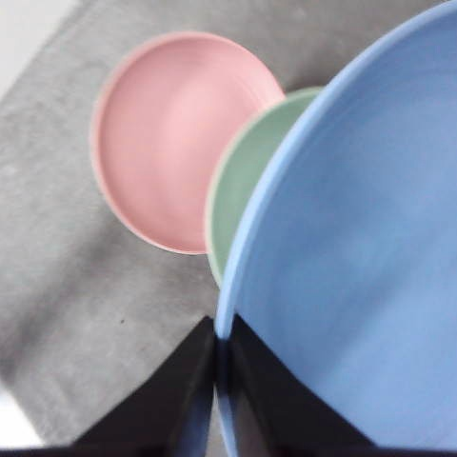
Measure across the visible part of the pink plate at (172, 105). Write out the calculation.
Actual size ≈ 18.9 cm
Edge pixels: (126, 224), (222, 37)
Apparent size = √((222 − 126)² + (224 − 37)²) = 210 px
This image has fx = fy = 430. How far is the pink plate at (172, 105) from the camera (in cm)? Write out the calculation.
Distance = focal length × actual size / apparent size = 430 × 18.9 / 210 = 38.7 cm
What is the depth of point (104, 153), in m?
0.393
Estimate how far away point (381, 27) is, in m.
0.470
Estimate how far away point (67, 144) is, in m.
0.627
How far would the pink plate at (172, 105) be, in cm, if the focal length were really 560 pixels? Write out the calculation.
Distance = focal length × actual size / apparent size = 560 × 18.9 / 210 = 50.4 cm
